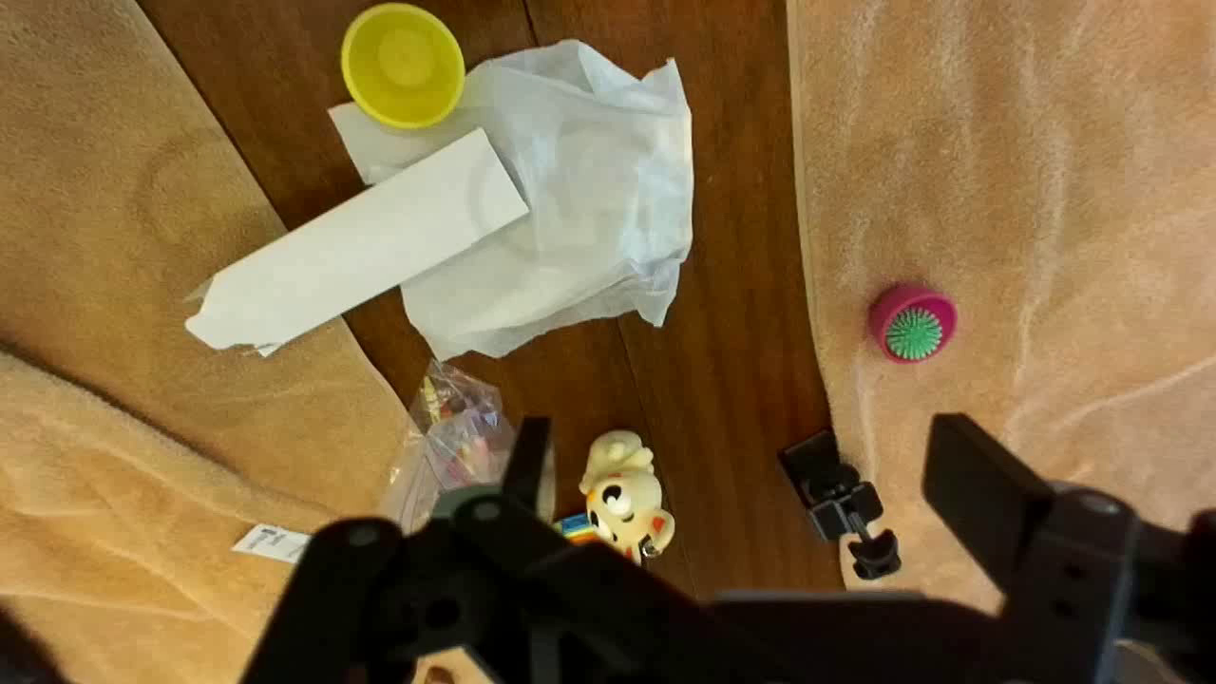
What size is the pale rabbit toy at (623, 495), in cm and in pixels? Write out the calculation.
Physical span ≈ 9.5 cm
Endpoints: (603, 434), (643, 556)
Span in pixels = √((643 - 603)² + (556 - 434)²) = 128 px
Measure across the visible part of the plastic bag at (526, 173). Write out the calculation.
Physical span ≈ 17.5 cm
Endpoints: (495, 59), (568, 324)
Span in pixels = √((568 - 495)² + (324 - 59)²) = 275 px
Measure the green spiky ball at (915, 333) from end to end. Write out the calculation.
Physical span ≈ 3.9 cm
Endpoints: (900, 357), (929, 312)
Span in pixels = √((929 - 900)² + (357 - 312)²) = 54 px
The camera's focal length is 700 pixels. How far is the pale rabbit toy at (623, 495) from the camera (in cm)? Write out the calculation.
Depth = focal length · physical span / span in pixels = 700 · 9.5 / 128 = 52.0 cm
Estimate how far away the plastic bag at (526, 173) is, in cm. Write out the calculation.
Depth = focal length · physical span / span in pixels = 700 · 17.5 / 275 = 44.5 cm
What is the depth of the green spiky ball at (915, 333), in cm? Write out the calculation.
Depth = focal length · physical span / span in pixels = 700 · 3.9 / 54 = 50.6 cm
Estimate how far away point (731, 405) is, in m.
0.56
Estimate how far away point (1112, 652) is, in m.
0.08
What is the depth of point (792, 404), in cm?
57.3
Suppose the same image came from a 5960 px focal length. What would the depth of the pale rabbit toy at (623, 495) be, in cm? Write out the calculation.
Depth = focal length · physical span / span in pixels = 5960 · 9.5 / 128 = 442.3 cm
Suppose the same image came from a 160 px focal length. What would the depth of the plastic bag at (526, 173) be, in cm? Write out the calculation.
Depth = focal length · physical span / span in pixels = 160 · 17.5 / 275 = 10.2 cm
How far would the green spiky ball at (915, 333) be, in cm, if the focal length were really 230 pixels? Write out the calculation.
Depth = focal length · physical span / span in pixels = 230 · 3.9 / 54 = 16.6 cm
